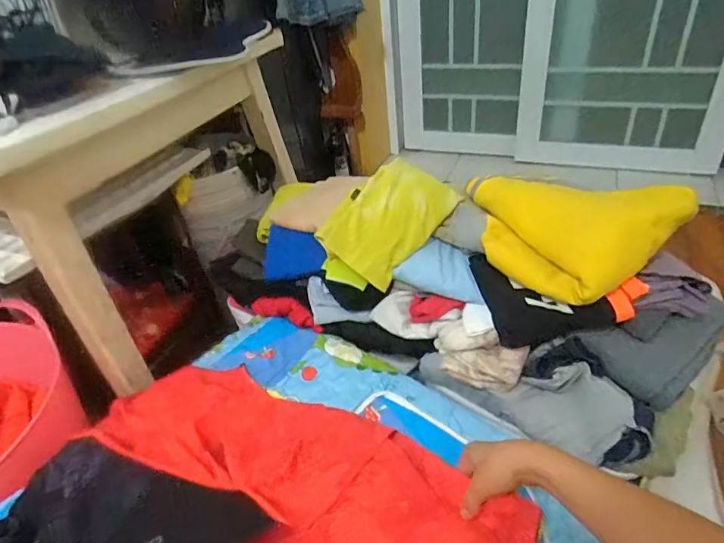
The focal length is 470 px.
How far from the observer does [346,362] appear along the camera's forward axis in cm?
73.2

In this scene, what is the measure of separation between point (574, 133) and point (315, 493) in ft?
5.347

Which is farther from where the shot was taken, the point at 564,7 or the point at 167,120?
the point at 564,7

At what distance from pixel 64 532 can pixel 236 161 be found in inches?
30.65

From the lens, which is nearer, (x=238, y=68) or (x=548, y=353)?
(x=548, y=353)

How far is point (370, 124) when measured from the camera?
1.942 metres

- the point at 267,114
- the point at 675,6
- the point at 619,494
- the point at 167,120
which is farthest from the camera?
the point at 675,6

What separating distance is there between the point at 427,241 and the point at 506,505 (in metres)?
0.393

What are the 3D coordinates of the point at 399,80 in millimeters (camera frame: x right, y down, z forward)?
(146, -748, 1863)

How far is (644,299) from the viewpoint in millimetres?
661

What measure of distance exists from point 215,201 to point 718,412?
1.110 meters

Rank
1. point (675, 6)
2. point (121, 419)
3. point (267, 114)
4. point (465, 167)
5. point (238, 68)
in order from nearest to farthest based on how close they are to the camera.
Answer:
point (121, 419) → point (238, 68) → point (267, 114) → point (675, 6) → point (465, 167)

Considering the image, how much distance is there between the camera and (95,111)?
730 millimetres

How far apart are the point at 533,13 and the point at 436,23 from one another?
1.115ft

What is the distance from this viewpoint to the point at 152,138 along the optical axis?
2.767 ft

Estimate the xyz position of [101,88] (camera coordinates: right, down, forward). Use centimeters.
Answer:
(-41.8, -29.3, 76.0)

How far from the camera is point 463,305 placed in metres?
0.727

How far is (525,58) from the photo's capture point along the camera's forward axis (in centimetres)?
164.6

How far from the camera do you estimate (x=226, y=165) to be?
3.529ft

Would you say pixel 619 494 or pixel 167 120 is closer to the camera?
pixel 619 494

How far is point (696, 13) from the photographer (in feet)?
4.378

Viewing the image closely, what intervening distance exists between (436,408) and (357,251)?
261 millimetres

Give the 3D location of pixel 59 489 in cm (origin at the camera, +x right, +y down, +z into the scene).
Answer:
(-35.5, 25.6, 55.7)
